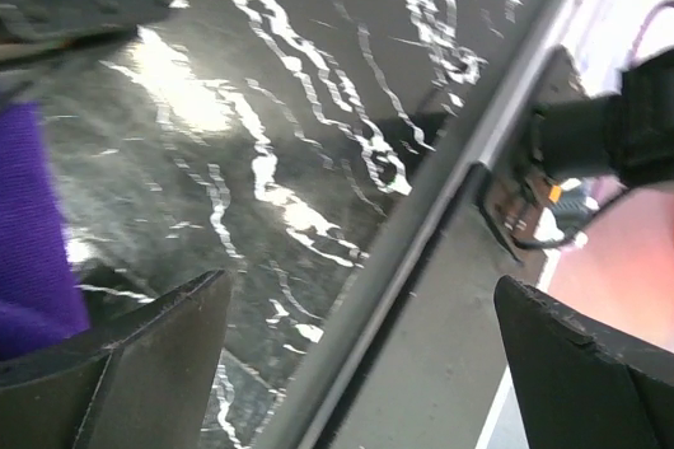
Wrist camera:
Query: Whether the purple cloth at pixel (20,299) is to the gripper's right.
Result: No.
